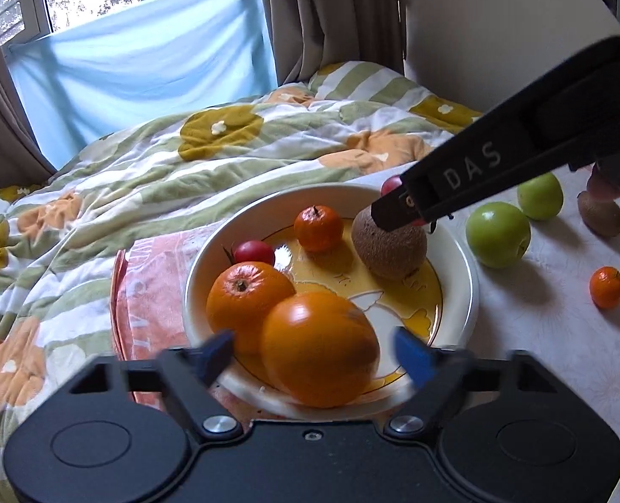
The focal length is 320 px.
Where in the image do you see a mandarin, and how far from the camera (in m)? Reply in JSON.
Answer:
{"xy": [318, 228], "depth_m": 0.239}

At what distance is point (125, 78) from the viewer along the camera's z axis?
104.9cm

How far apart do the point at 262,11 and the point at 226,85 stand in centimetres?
39.3

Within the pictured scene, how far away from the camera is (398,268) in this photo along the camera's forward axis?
0.681 feet

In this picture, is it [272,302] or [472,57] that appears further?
[472,57]

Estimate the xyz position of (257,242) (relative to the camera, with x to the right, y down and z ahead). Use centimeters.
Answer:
(-3.9, -0.7, 23.7)

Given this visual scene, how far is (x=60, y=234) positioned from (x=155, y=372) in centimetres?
82.3

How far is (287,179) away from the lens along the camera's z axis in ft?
2.157

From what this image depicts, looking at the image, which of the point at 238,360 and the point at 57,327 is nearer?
the point at 238,360

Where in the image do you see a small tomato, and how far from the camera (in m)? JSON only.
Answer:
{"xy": [255, 252], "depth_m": 0.230}

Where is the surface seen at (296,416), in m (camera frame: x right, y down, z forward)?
(-0.007, 0.077, 0.133)

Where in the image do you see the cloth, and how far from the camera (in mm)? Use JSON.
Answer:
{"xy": [530, 328], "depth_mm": 187}

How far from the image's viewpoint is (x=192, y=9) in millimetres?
983

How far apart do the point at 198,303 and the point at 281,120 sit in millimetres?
704

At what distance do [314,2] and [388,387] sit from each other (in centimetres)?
127.1

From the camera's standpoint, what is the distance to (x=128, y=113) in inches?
45.11

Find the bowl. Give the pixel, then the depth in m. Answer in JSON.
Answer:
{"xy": [463, 259], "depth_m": 0.200}

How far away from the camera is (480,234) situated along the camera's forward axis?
216 mm

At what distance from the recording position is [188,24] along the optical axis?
3.361 feet

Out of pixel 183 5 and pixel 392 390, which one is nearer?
pixel 392 390

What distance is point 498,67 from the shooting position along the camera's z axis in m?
0.841
